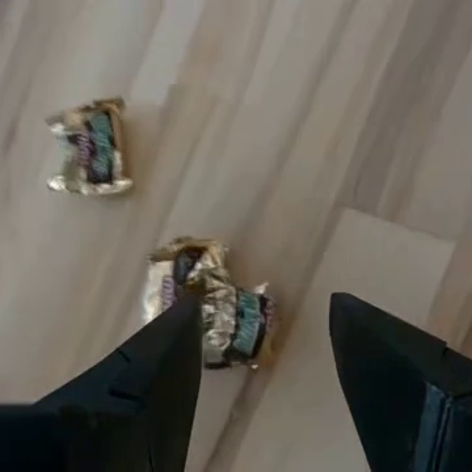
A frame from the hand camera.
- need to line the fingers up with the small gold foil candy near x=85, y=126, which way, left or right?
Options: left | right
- left
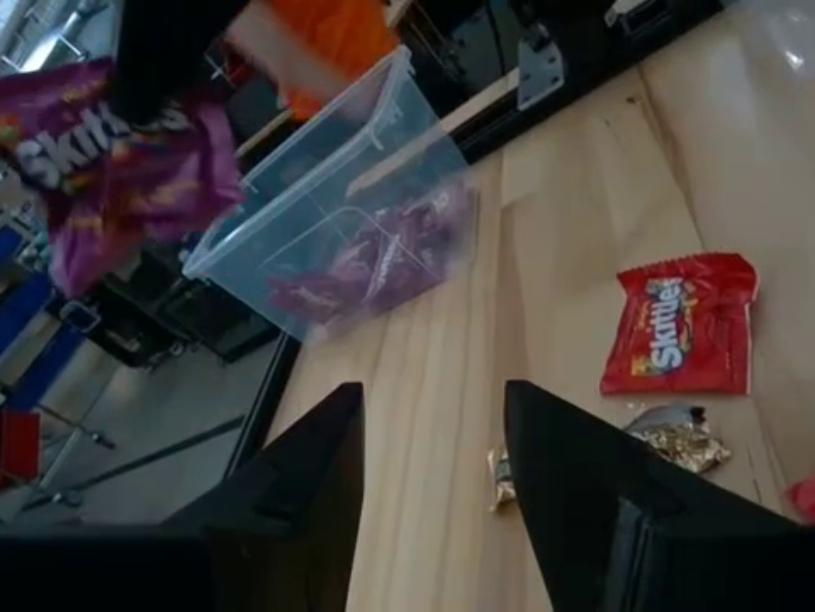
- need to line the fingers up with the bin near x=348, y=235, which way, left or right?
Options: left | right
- left
